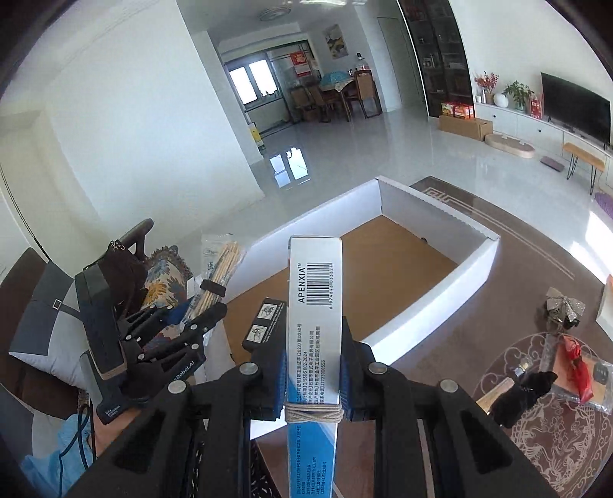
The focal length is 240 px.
**Could you work out the distance between the point at (x=403, y=411) and the small black box @ (x=264, y=326)? Give it in meters. Reply in plain English.**
The 3D distance between the point at (x=403, y=411) and the small black box @ (x=264, y=326) comes to 0.354 meters.

**Identify the one closer to the camera: the small black box @ (x=264, y=326) or the point at (x=403, y=411). Reply in plain English.**
The small black box @ (x=264, y=326) and the point at (x=403, y=411) differ in depth, and the closer of them is the point at (x=403, y=411).

**Distance from camera to the point at (x=350, y=212) minus distance to the tray @ (x=441, y=215): what is it? Give it in meters. Reply in plain English.**
Along the optical axis, the point at (x=350, y=212) is offset behind the tray @ (x=441, y=215) by 0.159 meters.

**camera to the point at (x=268, y=61) distance pls
Give it in meters. Reply in plain English.**
Seen from the camera, the point at (x=268, y=61) lies at a depth of 3.777 meters.

